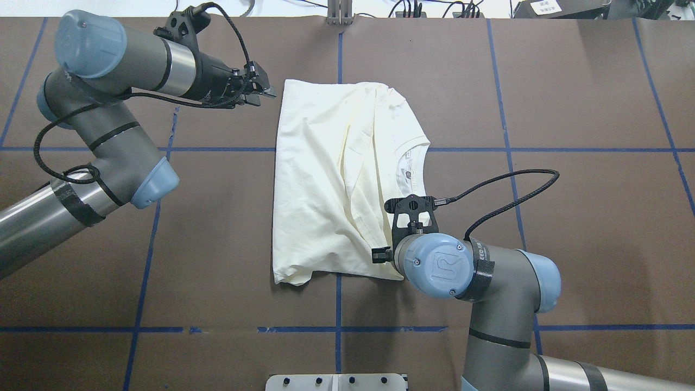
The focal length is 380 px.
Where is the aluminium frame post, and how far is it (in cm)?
(340, 12), 99.2 cm
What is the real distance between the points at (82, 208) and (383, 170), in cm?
56.5
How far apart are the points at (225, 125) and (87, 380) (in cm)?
59.2
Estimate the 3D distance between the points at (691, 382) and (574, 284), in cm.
26.3
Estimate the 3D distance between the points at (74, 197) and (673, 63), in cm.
135.6
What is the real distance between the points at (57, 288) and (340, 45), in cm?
85.1
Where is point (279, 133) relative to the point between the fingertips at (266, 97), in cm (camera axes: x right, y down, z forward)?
-0.5, 4.3, 16.8
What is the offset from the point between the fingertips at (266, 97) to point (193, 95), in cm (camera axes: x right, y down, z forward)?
-7.7, 3.7, -15.2
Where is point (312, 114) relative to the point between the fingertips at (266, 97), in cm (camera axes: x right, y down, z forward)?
7.2, -0.3, 16.7
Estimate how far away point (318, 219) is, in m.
0.817
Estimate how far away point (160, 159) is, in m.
0.559
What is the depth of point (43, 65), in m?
0.976
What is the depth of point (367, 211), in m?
0.824
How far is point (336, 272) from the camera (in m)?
0.793
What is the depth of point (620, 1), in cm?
114.9
